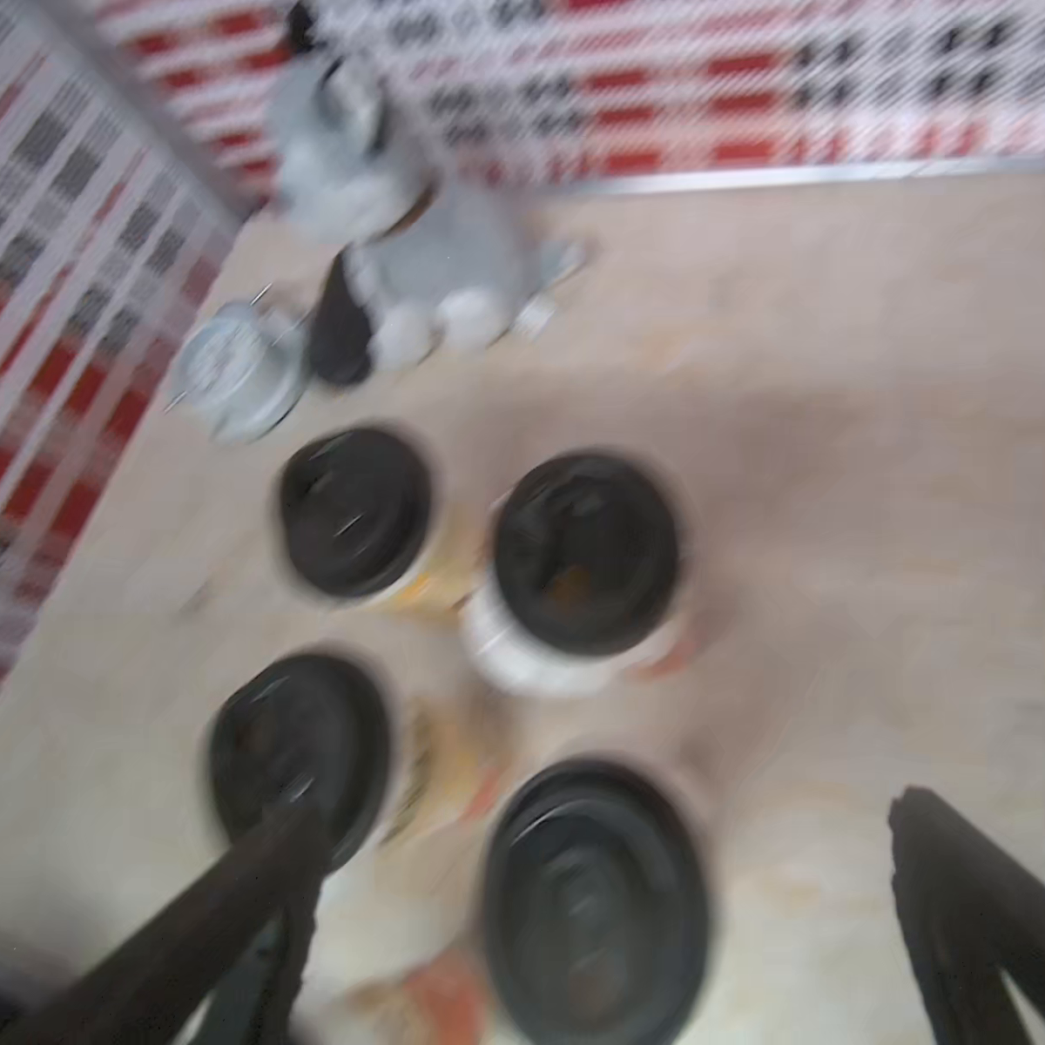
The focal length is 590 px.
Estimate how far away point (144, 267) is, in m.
0.68
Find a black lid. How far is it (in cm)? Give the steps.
Pixel: (593, 901)
Edge pixels: (482, 902), (708, 902)
Size in the image = 708 - 482 = 226 px
Physical size ≈ 7.8 cm
Depth = focal length · physical size / size in the image = 590 · 7.8 / 226 = 20.4 cm
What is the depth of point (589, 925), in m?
0.20
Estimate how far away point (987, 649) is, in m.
0.36
